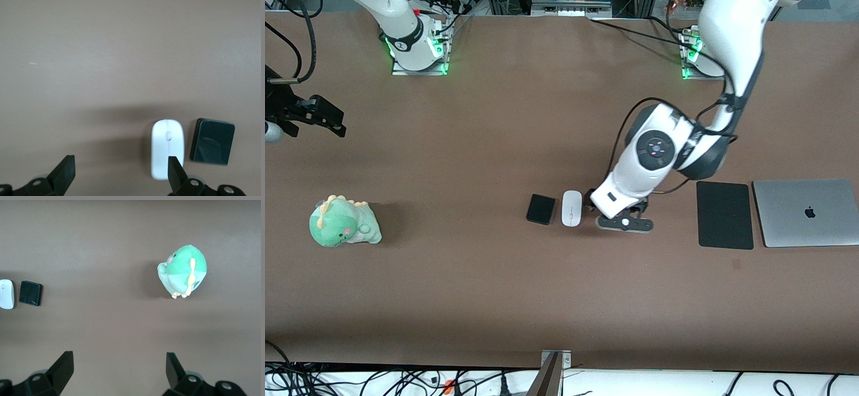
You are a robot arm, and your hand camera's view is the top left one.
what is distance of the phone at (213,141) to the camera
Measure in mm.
296 millimetres

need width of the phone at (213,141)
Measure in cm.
7.5 centimetres

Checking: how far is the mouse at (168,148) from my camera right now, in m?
0.286 metres

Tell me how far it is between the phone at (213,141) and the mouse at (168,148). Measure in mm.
89 millimetres

